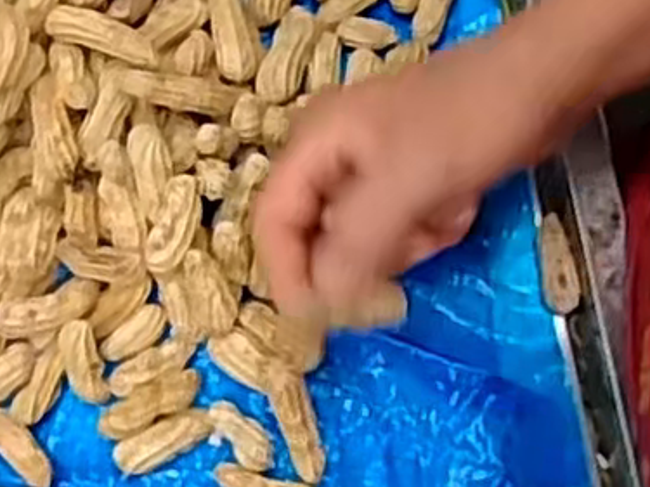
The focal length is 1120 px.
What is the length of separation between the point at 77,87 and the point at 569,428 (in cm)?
23.2

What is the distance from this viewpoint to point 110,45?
0.442 metres

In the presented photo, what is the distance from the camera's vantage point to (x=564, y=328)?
45.9cm

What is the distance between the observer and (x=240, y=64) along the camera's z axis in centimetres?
45.9

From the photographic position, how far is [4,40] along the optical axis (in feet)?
1.402

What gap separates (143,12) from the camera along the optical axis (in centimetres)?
46.4

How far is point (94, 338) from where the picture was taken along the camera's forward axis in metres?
0.438

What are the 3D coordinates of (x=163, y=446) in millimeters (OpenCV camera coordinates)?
(-62, 77, 432)

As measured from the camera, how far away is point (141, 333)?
446mm

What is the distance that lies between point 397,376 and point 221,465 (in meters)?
0.077

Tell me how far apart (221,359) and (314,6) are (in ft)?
0.519

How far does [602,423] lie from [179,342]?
6.52 inches

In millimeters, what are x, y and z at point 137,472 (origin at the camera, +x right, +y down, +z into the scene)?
(-72, 86, 432)

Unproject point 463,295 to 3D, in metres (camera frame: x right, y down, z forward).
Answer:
(0.056, 0.021, 0.471)

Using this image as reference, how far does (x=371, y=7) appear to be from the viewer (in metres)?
0.482

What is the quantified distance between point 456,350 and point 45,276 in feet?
0.537

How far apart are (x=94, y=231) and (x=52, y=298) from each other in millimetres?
33

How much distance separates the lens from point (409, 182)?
14.14 inches
